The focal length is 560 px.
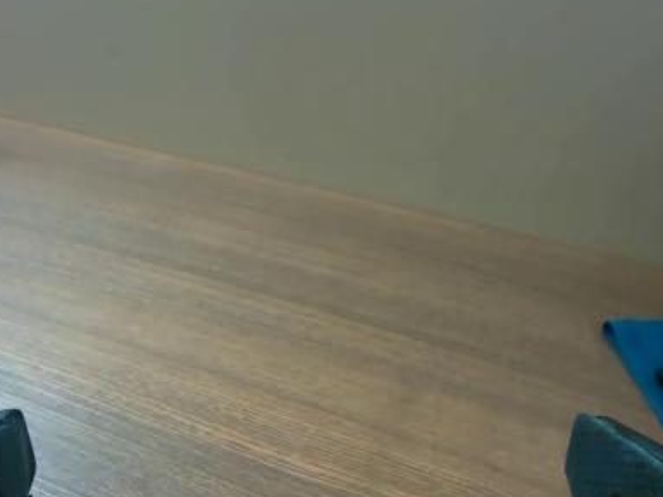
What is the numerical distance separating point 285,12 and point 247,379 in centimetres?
38.4

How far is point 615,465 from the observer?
8.5cm

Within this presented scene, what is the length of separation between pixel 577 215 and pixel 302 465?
0.411m

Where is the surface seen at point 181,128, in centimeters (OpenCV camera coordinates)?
(-18.2, -14.7, 66.9)

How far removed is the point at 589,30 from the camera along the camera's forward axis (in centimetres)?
50.1

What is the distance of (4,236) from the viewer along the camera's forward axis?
0.480m

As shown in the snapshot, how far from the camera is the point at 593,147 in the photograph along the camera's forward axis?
548mm

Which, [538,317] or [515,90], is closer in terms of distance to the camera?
[538,317]

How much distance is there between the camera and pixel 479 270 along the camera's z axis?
0.530m

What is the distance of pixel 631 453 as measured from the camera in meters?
0.081

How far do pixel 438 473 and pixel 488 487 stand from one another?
2.8 centimetres

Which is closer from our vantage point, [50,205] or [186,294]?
[186,294]

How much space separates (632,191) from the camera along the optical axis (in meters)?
0.558

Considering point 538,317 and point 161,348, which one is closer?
point 161,348

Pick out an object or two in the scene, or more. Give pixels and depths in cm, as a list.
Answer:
- plain beige wall (371, 49): 56.0 cm

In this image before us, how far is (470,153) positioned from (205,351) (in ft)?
1.147

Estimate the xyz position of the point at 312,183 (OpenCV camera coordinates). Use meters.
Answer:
(-0.023, -0.077, 0.653)

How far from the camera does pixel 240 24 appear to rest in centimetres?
58.5
